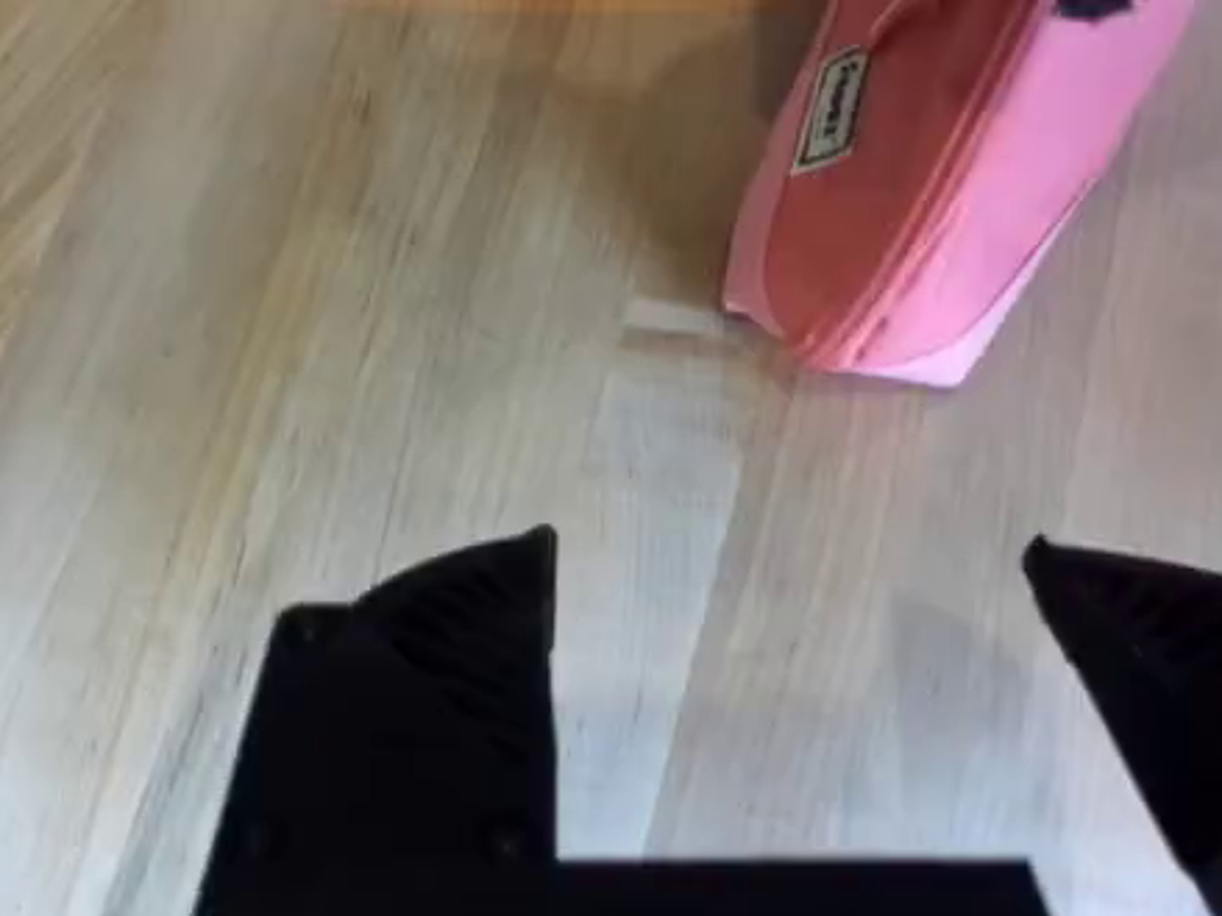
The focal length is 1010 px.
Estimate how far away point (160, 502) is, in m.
0.303
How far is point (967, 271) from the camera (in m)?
0.248
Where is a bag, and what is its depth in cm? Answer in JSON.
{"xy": [950, 123], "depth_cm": 23.1}
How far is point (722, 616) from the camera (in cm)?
29.0
